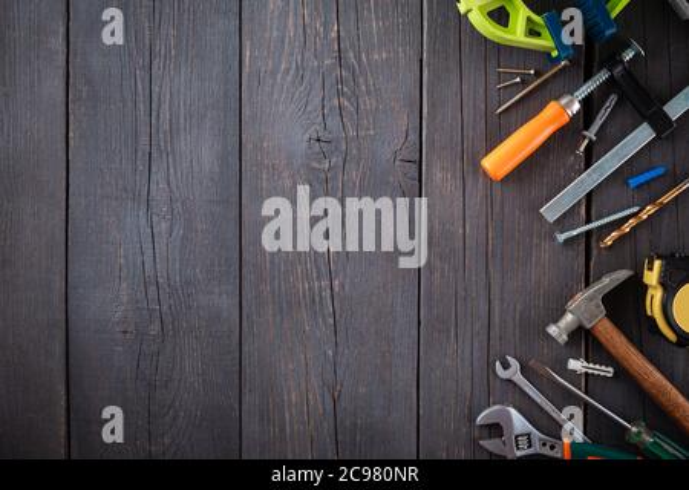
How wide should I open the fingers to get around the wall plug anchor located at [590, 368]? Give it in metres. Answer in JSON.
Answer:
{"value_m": 0.010}
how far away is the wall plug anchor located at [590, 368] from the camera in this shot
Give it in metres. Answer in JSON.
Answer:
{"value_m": 1.019}
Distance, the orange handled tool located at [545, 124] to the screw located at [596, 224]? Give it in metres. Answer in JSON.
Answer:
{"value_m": 0.114}
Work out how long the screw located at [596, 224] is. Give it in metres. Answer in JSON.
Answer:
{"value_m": 0.088}
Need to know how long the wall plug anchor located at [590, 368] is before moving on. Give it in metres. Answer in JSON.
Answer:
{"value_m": 0.049}
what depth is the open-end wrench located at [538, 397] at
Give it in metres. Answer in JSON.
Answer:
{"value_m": 1.018}
